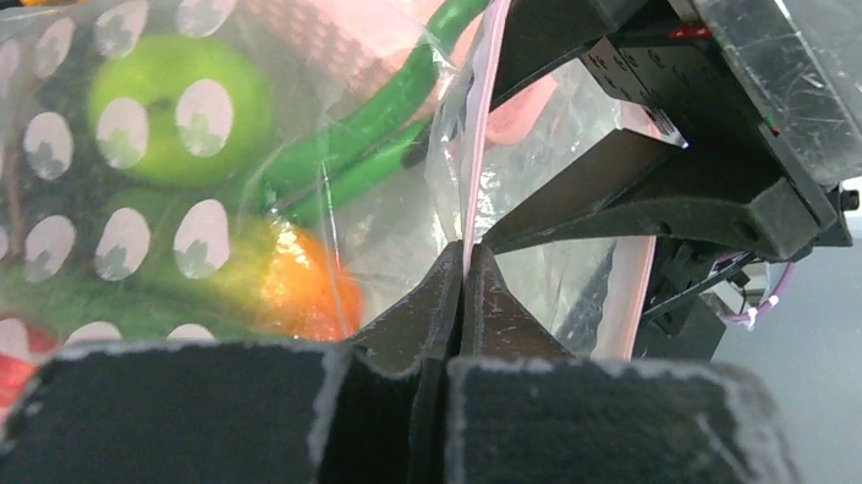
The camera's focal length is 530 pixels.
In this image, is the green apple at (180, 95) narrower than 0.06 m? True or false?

False

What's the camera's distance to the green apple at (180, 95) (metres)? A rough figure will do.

The green apple at (180, 95) sits about 0.24 m away.

